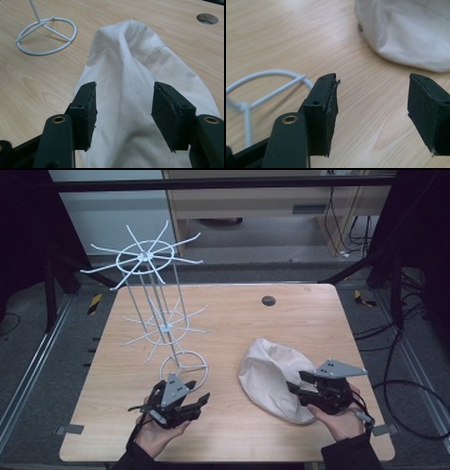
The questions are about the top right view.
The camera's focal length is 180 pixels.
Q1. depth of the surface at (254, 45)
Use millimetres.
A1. 291 millimetres

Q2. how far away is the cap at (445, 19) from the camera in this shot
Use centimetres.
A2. 22.2 centimetres

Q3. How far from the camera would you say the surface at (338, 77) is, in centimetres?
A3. 23.5 centimetres

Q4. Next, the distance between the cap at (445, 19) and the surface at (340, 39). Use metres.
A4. 0.147 metres

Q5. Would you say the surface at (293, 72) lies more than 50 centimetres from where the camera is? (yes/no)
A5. no

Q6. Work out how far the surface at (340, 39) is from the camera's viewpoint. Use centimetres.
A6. 28.0 centimetres

